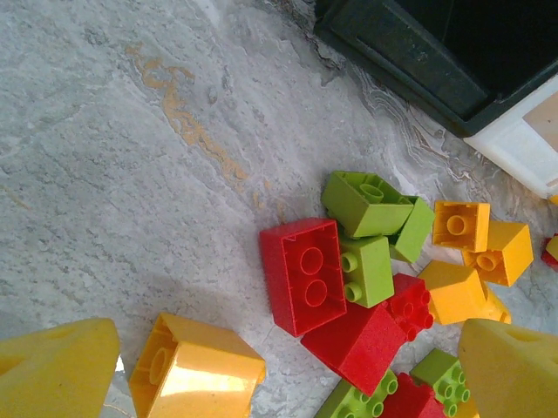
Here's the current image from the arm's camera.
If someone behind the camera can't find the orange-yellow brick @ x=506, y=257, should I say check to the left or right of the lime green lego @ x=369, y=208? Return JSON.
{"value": "right"}
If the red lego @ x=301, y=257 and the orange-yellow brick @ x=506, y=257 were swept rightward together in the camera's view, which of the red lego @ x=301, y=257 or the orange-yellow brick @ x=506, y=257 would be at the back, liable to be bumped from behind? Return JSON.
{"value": "the red lego"}
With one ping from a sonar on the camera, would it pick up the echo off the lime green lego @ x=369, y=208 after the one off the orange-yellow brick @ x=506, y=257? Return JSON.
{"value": "no"}
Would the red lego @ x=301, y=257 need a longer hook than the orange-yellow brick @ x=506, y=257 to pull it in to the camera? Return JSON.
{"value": "no"}
